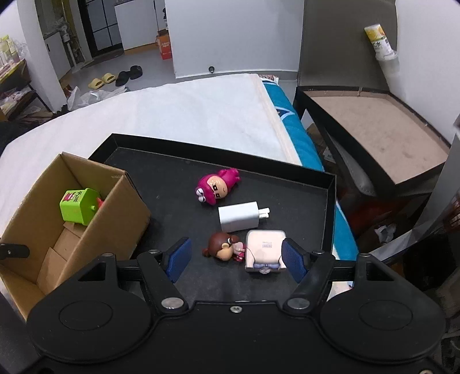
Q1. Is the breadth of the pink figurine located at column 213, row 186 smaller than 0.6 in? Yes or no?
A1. no

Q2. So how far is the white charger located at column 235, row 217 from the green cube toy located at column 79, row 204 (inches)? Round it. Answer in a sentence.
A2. The distance is about 8 in.

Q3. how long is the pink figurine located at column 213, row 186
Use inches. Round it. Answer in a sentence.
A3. I'd guess 3 in.

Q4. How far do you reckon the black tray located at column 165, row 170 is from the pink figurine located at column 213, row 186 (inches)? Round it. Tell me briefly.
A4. 4 in or so.

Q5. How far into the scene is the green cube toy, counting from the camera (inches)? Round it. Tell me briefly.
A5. Close to 9 in.

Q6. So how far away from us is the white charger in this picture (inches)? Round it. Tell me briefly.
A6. About 10 in from the camera.

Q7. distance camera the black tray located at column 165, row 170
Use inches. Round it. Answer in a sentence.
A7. The black tray located at column 165, row 170 sits about 14 in away.

